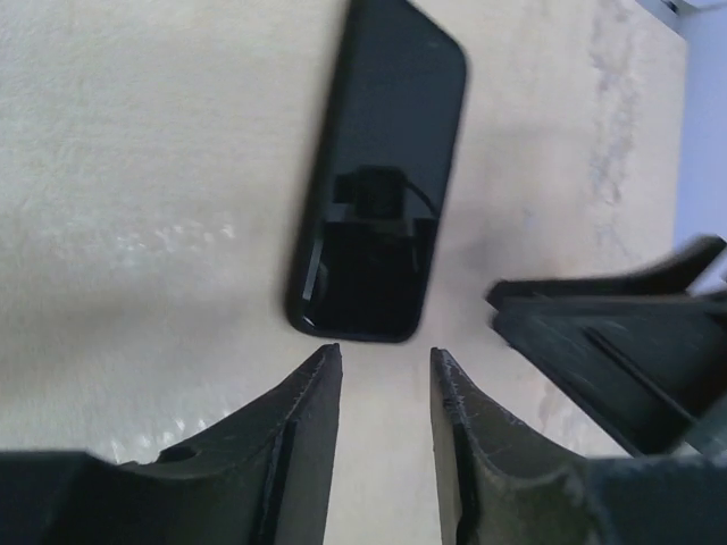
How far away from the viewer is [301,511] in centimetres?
9.8

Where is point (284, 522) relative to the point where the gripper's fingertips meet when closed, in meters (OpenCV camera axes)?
(-0.020, 0.017, -0.063)

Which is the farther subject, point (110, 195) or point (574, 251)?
point (574, 251)

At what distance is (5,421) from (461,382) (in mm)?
130

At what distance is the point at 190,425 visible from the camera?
182 millimetres

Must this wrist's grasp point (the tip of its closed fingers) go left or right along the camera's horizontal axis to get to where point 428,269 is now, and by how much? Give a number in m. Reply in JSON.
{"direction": "right", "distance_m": 0.026}

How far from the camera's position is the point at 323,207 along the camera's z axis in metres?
0.197

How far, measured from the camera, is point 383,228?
0.220 m

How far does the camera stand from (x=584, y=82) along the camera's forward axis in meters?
0.351

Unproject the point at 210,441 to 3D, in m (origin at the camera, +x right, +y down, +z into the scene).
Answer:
(-0.025, 0.028, 0.082)

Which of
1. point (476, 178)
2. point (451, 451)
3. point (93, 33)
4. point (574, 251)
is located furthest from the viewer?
point (574, 251)

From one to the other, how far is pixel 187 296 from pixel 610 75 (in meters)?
0.375

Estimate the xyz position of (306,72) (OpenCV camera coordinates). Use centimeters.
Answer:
(-2.2, -8.0, 19.7)

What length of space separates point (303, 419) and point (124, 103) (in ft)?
0.383

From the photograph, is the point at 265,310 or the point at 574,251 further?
the point at 574,251

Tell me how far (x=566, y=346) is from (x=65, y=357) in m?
0.167

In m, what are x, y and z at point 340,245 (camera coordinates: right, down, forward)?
(-0.009, -0.011, 0.205)

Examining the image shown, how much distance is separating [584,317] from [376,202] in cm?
9.9

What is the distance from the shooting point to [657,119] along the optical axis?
46.2cm

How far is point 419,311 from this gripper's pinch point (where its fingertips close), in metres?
0.094

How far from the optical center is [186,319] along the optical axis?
17.7 centimetres

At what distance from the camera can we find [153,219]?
16.6 cm

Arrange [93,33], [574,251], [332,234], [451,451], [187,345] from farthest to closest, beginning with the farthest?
1. [574,251]
2. [332,234]
3. [187,345]
4. [93,33]
5. [451,451]

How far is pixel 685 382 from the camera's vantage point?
0.164 meters

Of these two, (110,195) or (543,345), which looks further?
(543,345)

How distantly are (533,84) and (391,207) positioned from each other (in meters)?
0.158

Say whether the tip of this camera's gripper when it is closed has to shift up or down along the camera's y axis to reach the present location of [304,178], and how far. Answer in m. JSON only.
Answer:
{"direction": "up", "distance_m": 0.064}
